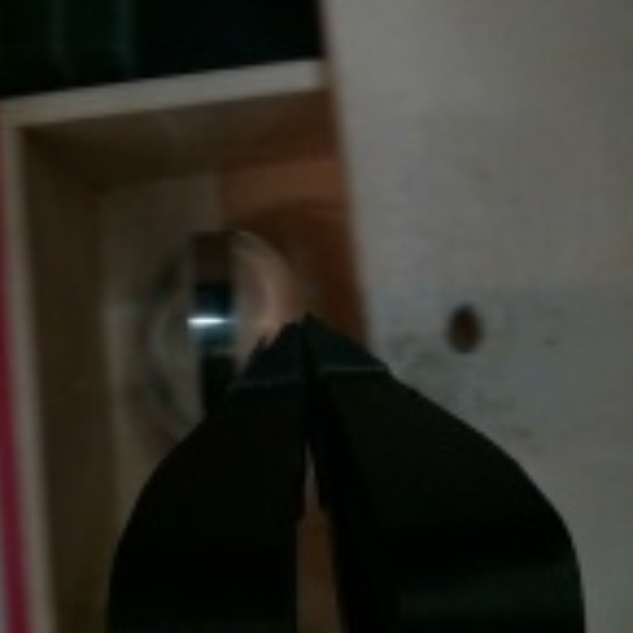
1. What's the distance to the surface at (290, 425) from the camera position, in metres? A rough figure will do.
I'd estimate 0.10 m.
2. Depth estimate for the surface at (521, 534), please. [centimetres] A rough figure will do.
Estimated at 8 cm.
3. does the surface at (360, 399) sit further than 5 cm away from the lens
yes
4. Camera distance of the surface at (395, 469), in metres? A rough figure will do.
That's 0.09 m.
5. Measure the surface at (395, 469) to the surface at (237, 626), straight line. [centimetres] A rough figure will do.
Looks like 3 cm.
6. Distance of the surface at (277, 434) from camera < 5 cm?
no
